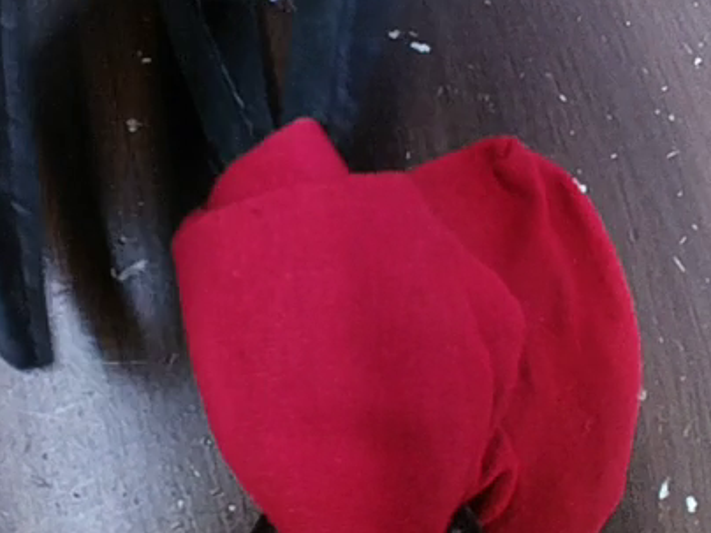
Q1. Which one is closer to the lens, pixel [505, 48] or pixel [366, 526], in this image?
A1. pixel [366, 526]

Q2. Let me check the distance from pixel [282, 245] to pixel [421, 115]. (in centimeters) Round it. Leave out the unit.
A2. 7

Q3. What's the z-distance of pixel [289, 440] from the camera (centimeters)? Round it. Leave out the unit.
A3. 8

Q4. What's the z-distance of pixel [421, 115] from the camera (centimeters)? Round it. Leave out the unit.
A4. 13

